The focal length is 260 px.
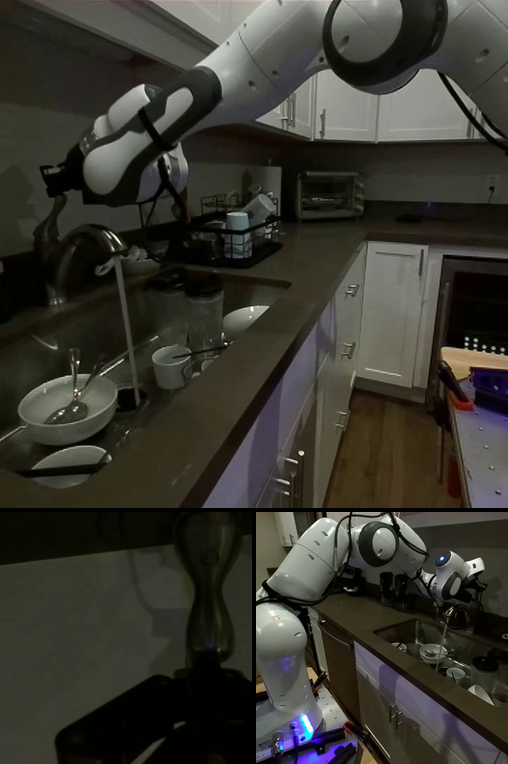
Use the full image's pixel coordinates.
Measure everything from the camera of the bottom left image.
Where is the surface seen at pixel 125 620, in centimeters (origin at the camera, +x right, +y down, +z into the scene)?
(0.0, -2.1, 30.7)

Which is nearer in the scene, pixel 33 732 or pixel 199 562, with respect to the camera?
pixel 199 562

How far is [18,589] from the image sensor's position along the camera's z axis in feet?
1.117

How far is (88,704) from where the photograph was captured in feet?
0.995

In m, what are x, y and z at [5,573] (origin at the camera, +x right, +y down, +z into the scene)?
(-0.152, -0.082, 0.346)

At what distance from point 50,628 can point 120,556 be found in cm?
12.2

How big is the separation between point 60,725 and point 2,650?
119mm

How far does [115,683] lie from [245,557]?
0.208 meters

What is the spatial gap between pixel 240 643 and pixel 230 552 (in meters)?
0.149

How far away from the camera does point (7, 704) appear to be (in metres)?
0.323

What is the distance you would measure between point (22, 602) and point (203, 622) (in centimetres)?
25.8

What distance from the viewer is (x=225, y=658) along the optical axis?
0.148 meters

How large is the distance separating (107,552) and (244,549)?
16.2 cm

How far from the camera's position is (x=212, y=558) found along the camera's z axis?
153 mm

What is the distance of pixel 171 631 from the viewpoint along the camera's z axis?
0.966ft

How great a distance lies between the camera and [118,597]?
0.312 meters

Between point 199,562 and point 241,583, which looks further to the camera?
point 241,583

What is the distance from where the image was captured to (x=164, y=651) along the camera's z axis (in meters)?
0.293

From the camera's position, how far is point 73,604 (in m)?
0.323

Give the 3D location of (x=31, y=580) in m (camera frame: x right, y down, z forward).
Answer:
(-0.118, -0.072, 0.338)

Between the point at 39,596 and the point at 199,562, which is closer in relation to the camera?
the point at 199,562
